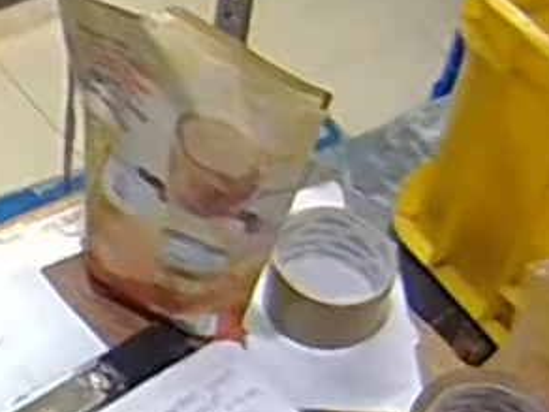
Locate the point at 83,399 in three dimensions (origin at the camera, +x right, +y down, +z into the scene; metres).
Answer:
(-0.118, 0.120, 0.741)

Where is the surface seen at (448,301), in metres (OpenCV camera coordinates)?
(0.145, 0.081, 1.031)

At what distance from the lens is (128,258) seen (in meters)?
0.768

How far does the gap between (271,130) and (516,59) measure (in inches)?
10.69

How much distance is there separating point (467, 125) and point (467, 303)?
16.5 cm

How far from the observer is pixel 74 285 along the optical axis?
80.5 cm

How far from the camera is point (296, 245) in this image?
856 millimetres

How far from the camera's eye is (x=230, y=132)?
67.9cm

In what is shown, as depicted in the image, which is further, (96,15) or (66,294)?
(66,294)

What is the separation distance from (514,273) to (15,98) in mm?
1565

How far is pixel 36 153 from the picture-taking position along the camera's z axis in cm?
227.1

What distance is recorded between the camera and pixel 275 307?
0.815 meters

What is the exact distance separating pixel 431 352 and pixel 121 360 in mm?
210

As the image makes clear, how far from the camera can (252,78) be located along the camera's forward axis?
0.656 meters

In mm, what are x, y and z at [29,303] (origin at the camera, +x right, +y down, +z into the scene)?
(-161, 64, 785)

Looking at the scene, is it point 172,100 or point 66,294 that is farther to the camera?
point 66,294

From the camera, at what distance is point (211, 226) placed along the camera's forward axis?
0.720 m

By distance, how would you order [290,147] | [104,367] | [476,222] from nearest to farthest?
[290,147] < [104,367] < [476,222]

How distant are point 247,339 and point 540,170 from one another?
0.841 ft

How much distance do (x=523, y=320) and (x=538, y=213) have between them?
106mm

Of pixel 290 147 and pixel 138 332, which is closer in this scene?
pixel 290 147

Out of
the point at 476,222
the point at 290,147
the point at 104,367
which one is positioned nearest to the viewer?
the point at 290,147

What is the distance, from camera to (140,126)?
0.719 metres
